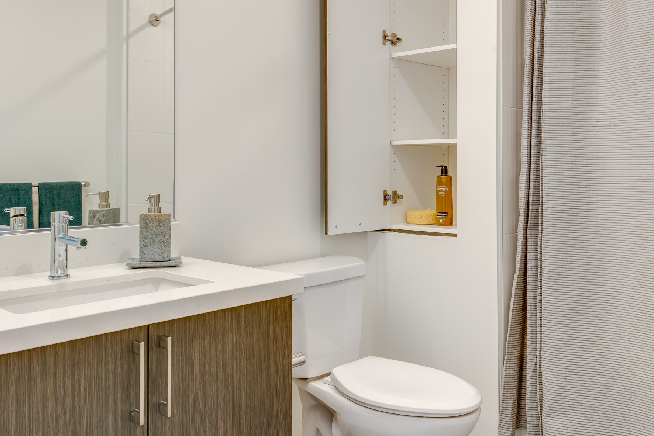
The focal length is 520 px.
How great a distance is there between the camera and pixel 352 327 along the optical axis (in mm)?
1706

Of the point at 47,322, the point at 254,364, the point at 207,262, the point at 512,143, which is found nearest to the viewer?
the point at 47,322

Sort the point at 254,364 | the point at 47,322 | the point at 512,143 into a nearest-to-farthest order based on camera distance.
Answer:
1. the point at 47,322
2. the point at 254,364
3. the point at 512,143

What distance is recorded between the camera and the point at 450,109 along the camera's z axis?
223 centimetres

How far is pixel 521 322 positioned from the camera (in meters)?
1.62

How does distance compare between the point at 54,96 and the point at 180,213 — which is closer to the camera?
the point at 54,96

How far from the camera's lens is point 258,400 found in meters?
1.08

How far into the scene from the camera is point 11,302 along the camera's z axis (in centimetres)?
102

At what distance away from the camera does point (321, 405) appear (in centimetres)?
162

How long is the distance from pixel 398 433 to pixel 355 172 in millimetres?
884

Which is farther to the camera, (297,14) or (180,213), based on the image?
(297,14)

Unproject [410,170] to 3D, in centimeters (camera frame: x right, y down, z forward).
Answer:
(33, -19, 209)

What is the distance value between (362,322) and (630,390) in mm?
876

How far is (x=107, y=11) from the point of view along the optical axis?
1.29m

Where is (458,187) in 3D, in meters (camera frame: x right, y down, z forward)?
(0.44, -0.10, 1.75)

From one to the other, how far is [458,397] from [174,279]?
2.61ft

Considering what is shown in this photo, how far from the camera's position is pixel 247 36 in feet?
5.36

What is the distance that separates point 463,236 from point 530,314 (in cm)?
32

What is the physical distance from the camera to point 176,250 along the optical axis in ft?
4.62

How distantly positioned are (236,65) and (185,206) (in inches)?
18.5

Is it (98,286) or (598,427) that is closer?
(98,286)

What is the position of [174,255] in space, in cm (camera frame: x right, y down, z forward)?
(-41, 10, 141)

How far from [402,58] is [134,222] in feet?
3.86
